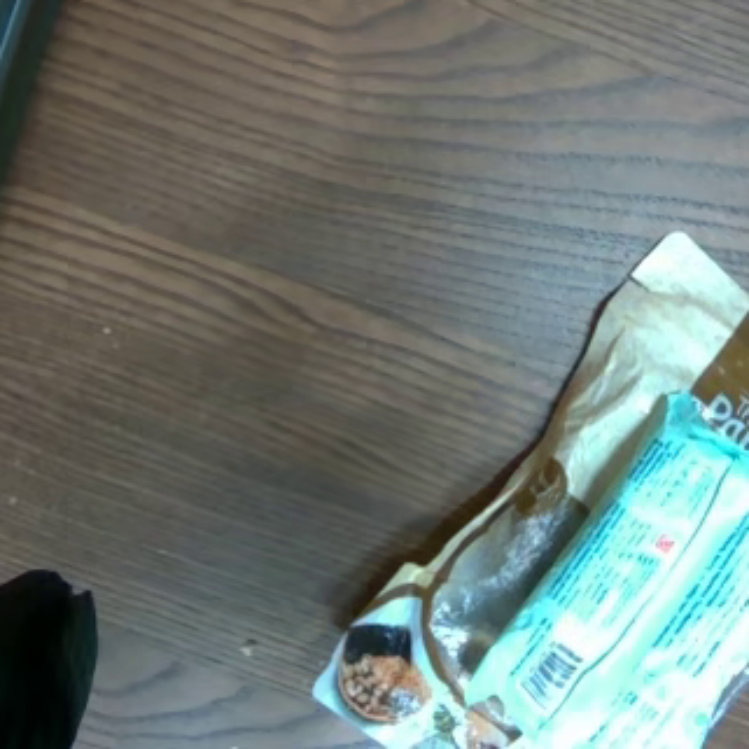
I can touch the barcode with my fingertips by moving 1.5 in to the right, 5.5 in down and 4.3 in forward.
